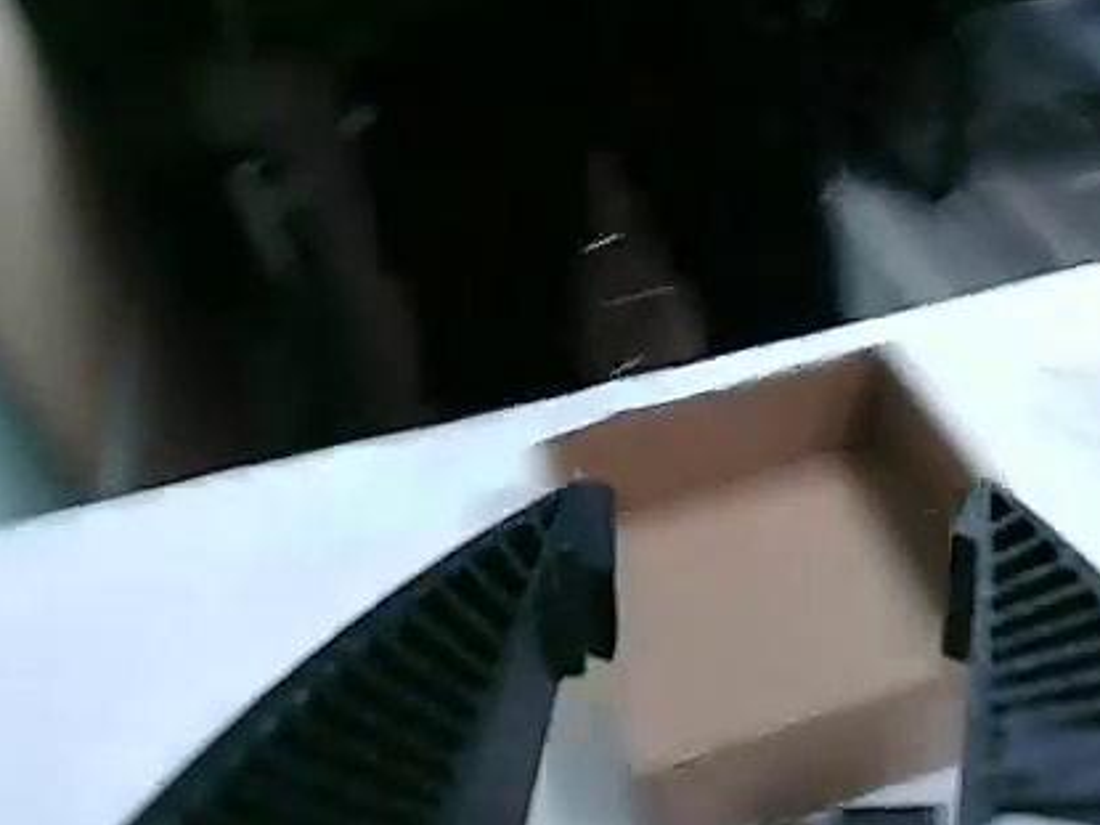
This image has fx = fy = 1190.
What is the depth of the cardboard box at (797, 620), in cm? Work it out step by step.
True size ≈ 16.0 cm
Endpoints: (739, 387), (842, 799)
Apparent size = sqrt((842 - 739)^2 + (799 - 387)^2) = 425 px
Depth = focal length * true size / apparent size = 1190 * 16.0 / 425 = 44.8 cm
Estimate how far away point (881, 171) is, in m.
1.827
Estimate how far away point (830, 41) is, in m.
2.062
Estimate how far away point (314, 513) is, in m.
0.510
